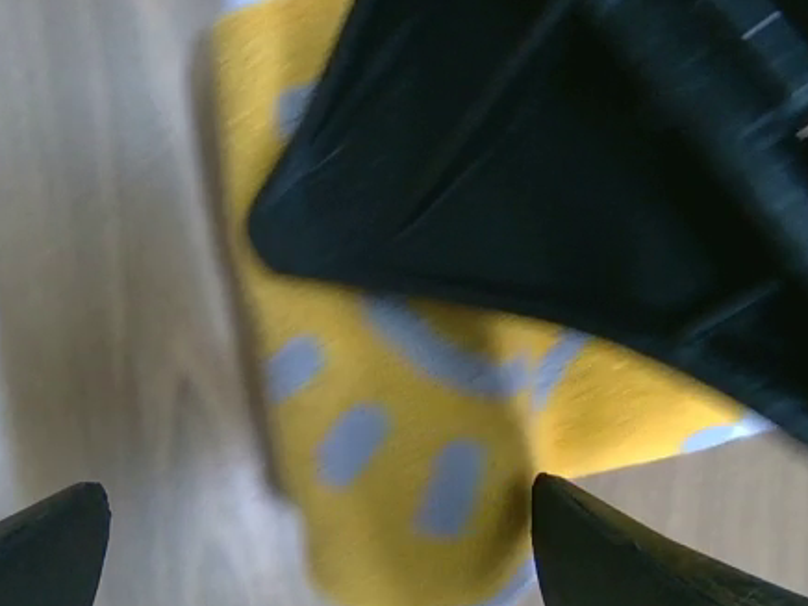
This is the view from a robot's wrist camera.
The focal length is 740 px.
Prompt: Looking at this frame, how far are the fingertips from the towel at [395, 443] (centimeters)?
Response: The fingertips are 2.0 centimetres from the towel at [395, 443].

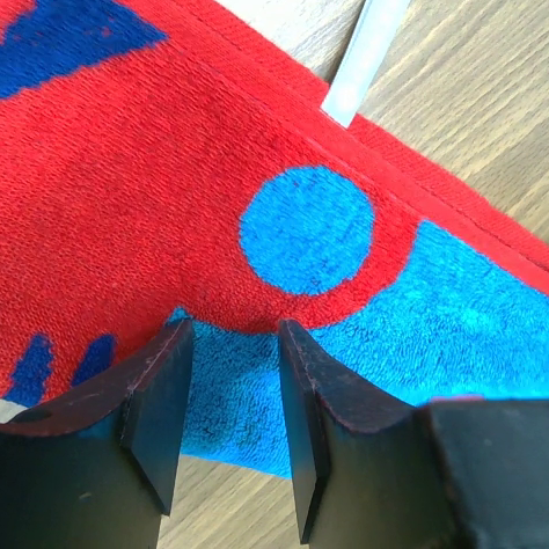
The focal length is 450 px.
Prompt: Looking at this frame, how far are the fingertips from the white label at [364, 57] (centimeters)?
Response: The fingertips are 9.6 centimetres from the white label at [364, 57].

